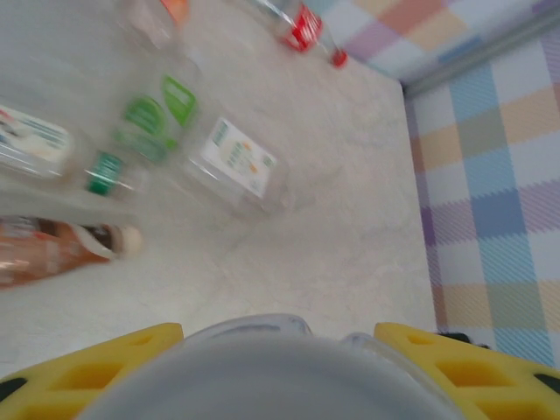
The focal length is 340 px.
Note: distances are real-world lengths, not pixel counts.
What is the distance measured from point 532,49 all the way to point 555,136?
180 mm

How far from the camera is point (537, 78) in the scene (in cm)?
64.5

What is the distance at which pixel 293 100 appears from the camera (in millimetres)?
555

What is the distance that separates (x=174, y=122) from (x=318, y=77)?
0.339 metres

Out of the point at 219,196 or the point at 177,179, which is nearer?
the point at 177,179

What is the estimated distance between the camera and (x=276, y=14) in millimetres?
537

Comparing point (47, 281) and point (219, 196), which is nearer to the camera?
point (47, 281)

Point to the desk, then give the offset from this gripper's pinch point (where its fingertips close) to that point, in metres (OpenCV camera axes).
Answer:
(350, 219), offset (0.127, -0.022, 0.490)

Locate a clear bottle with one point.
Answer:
[269,326]

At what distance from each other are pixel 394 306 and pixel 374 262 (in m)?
0.088

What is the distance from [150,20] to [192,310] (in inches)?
12.67

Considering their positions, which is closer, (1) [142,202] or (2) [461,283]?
(1) [142,202]

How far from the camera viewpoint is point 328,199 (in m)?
0.557

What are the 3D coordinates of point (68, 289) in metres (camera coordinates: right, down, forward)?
(-0.190, 0.072, 0.314)

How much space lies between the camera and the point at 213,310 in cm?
39.8

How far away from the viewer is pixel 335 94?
0.629 metres

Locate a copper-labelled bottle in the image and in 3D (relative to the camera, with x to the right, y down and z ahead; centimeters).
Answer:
(44, 249), at (-18.0, 3.0, 26.5)

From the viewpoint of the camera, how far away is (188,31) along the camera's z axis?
455 mm

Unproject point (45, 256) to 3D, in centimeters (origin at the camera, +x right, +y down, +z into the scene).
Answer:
(-17.9, 3.6, 26.6)

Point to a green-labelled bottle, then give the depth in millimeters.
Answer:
(144,118), 333 millimeters

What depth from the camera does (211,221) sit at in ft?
1.376
